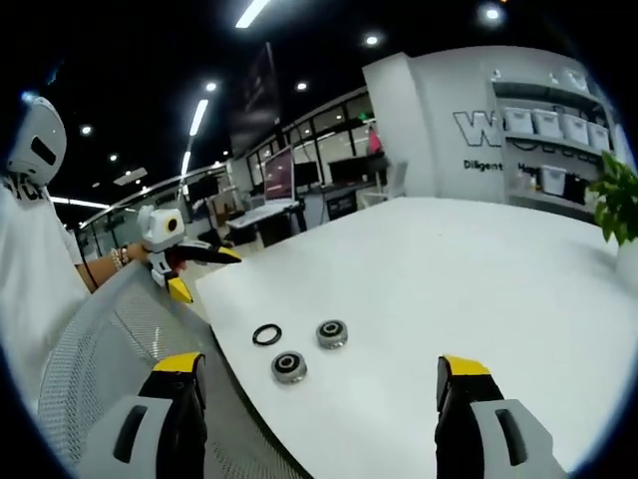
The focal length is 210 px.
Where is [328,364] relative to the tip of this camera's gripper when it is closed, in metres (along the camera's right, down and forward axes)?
(0.004, 0.072, 0.105)

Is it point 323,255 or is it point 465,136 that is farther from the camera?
point 465,136

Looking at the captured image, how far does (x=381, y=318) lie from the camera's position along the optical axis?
29.0 cm

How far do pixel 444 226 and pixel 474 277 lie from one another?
0.329 meters

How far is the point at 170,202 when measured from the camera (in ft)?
12.767

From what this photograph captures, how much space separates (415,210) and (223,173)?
4.810 meters

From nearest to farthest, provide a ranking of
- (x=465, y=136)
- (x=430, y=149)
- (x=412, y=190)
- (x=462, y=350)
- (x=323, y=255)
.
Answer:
1. (x=462, y=350)
2. (x=323, y=255)
3. (x=465, y=136)
4. (x=430, y=149)
5. (x=412, y=190)

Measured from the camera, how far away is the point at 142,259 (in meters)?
0.283

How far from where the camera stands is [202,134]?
121.78 inches

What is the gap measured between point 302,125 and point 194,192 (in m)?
2.544

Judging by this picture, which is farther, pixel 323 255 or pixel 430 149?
pixel 430 149

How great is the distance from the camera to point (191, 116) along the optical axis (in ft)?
7.852

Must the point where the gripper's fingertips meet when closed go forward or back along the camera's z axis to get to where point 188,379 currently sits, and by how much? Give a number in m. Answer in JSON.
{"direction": "back", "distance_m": 0.061}

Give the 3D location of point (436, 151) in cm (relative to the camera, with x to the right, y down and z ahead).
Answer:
(117.8, -105.8, 176.3)

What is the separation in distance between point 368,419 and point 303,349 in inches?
5.21

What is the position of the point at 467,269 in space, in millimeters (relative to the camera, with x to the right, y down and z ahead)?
(286, 32, 345)

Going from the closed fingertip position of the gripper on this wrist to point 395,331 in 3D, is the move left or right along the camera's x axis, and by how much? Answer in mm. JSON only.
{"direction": "right", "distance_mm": 94}

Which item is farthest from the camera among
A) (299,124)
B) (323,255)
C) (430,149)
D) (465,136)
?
(299,124)

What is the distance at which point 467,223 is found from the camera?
57.8 centimetres

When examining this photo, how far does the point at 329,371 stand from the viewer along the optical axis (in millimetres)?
220

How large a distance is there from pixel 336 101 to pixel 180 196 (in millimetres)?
3917

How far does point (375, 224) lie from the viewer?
736mm

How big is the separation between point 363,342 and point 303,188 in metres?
2.734

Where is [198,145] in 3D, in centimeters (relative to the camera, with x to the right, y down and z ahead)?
(-254.2, -224.4, 340.6)

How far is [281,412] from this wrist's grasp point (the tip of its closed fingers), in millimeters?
126

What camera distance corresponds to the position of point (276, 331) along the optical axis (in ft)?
1.000

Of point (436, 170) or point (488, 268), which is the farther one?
point (436, 170)
